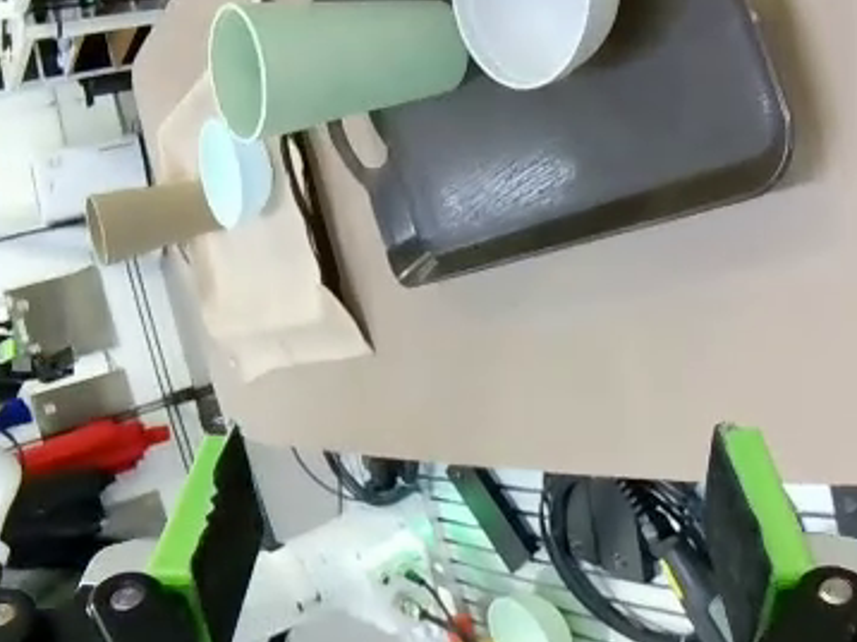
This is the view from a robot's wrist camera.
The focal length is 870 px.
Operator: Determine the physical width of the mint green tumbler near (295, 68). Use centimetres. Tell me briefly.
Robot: The mint green tumbler near (295, 68) is roughly 7.2 cm across.
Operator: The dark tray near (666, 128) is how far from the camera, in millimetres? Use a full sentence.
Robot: The camera is separated from the dark tray near (666, 128) by 469 mm.
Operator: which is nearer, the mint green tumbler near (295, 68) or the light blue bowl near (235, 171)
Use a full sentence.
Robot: In the depth comparison of the mint green tumbler near (295, 68) and the light blue bowl near (235, 171), the closer one is the mint green tumbler.
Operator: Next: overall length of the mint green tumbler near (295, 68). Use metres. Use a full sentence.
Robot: The actual length of the mint green tumbler near (295, 68) is close to 0.171 m.
